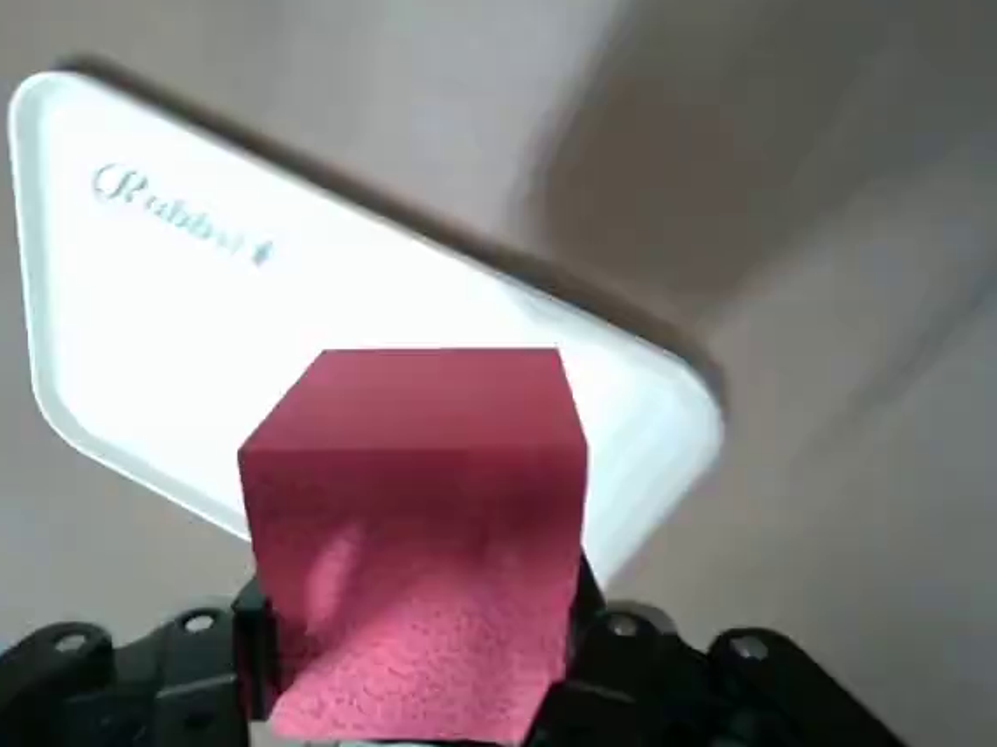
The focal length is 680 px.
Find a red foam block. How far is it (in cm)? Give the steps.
Pixel: (416, 477)
Edges: (254, 545), (578, 545)
Apparent size = 578 - 254 = 324 px
Physical size: about 5.5 cm
Distance from the camera = focal length * physical size / apparent size = 680 * 5.5 / 324 = 11.5 cm
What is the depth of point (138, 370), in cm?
33.7
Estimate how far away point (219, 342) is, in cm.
30.9
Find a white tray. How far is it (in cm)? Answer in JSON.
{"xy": [185, 288], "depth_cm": 29.8}
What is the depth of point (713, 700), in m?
0.095
